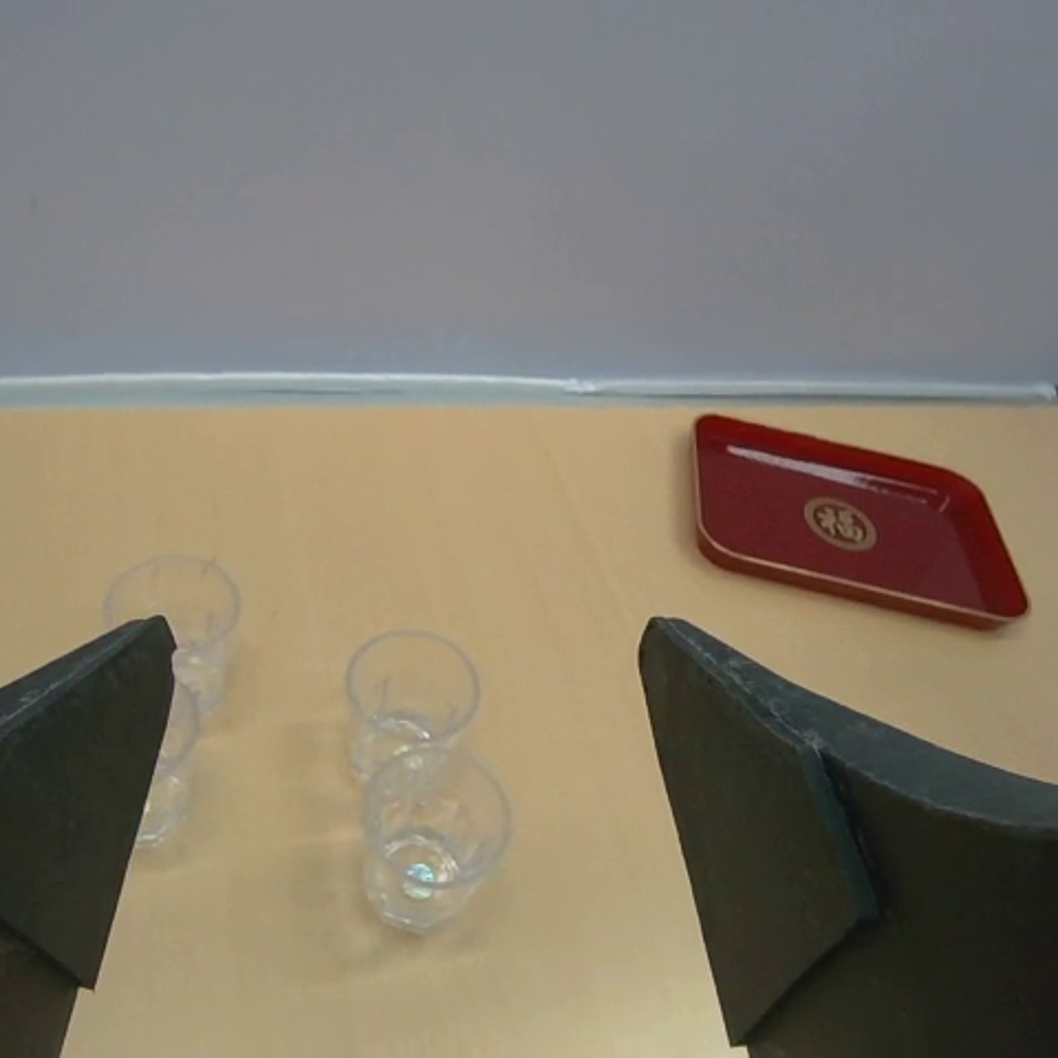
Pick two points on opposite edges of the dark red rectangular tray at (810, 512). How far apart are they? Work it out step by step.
Real size ≈ 23.6 cm
Edge pixels: (694, 485), (1010, 559)
Size in the image = √((1010 − 694)² + (559 − 485)²) = 325 px
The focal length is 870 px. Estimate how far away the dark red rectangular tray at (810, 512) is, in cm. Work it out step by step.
Distance = focal length × real size / size in the image = 870 × 23.6 / 325 = 63.2 cm
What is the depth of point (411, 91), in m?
0.540
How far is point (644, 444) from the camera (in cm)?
68.1
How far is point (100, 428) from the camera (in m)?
0.596
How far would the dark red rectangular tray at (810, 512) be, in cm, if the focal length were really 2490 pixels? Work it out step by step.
Distance = focal length × real size / size in the image = 2490 × 23.6 / 325 = 180.8 cm
